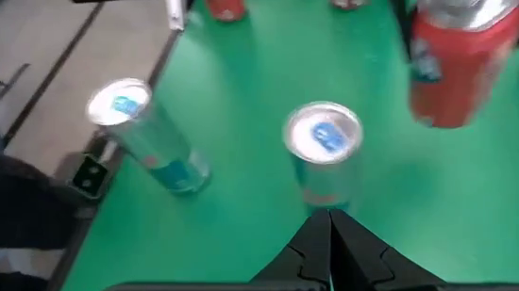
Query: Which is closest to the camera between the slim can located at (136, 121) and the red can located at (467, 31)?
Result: The red can.
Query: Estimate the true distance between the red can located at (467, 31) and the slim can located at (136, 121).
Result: 248 mm.
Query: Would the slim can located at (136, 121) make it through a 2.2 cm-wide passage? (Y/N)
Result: N.
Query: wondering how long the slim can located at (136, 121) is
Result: 137 mm.
